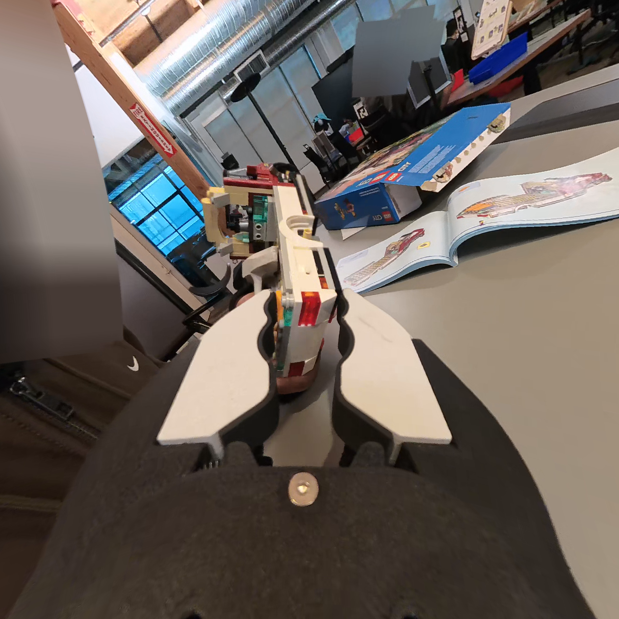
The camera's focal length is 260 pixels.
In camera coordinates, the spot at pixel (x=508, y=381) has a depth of 16.9 cm.
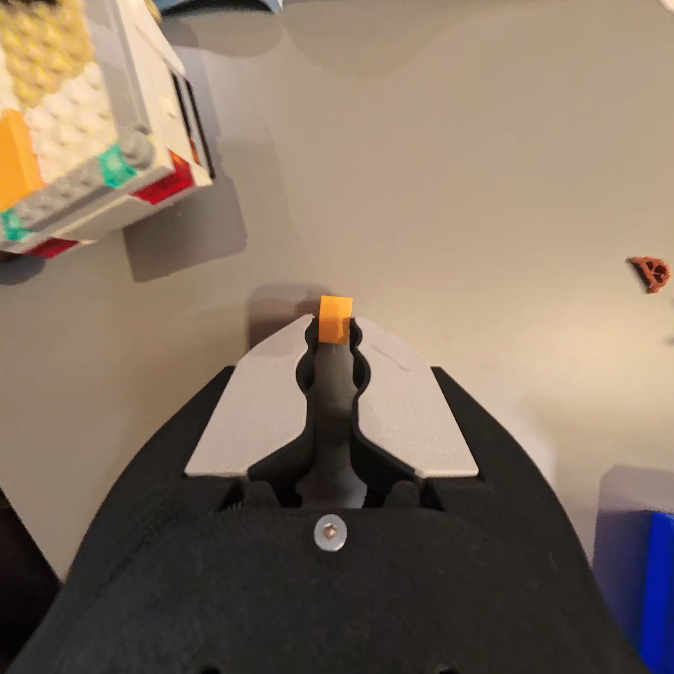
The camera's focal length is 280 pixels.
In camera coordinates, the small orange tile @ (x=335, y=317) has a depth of 14.5 cm.
